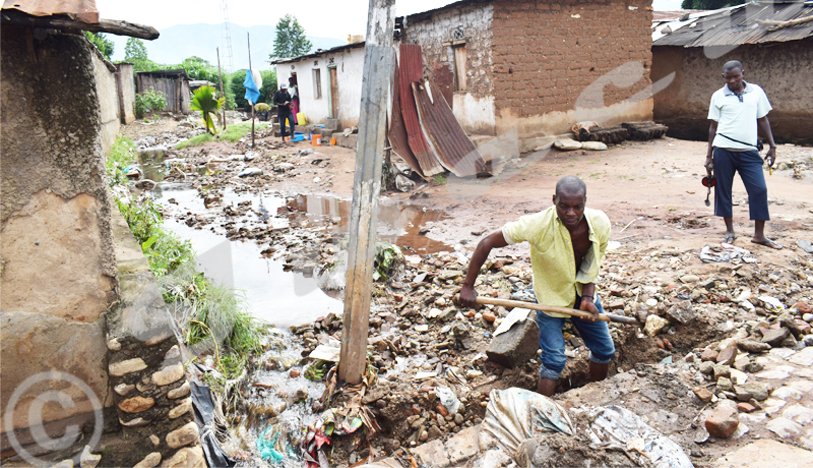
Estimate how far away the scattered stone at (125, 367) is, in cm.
209.0
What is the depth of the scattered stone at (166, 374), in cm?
216.4
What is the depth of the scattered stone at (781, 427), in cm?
224.2
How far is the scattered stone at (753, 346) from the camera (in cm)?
287.9
